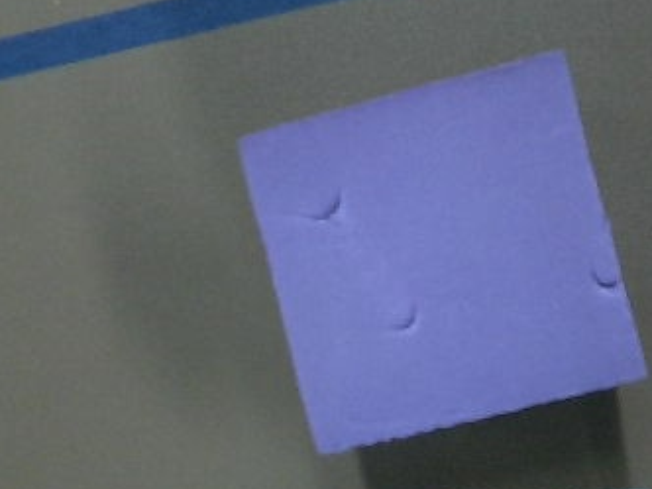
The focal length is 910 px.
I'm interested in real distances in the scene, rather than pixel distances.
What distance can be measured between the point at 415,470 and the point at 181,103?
0.108m

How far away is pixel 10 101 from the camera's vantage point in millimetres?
242

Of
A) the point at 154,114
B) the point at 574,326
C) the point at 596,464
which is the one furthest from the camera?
the point at 154,114

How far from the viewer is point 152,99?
234mm

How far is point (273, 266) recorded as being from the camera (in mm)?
166

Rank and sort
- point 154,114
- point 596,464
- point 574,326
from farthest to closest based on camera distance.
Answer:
point 154,114, point 596,464, point 574,326

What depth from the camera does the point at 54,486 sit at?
0.241m

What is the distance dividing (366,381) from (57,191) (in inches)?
4.47

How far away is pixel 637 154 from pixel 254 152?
97mm

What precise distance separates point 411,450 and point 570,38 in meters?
0.107

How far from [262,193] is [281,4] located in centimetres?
7.8

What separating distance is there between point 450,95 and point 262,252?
0.275 ft

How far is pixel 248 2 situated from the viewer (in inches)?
9.00

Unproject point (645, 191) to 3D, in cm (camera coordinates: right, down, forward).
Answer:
(7.6, -1.3, 21.0)

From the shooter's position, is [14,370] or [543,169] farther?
[14,370]

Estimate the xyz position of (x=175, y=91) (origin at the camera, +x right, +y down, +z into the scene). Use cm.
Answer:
(-3.7, -3.8, 23.3)

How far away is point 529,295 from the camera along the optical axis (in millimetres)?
157

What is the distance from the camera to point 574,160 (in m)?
0.155

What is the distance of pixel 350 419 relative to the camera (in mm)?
163

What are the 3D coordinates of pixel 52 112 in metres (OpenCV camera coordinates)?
(-0.069, -0.033, 0.239)

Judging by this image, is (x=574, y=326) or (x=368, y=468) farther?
(x=368, y=468)

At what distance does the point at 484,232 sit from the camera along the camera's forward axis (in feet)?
0.520
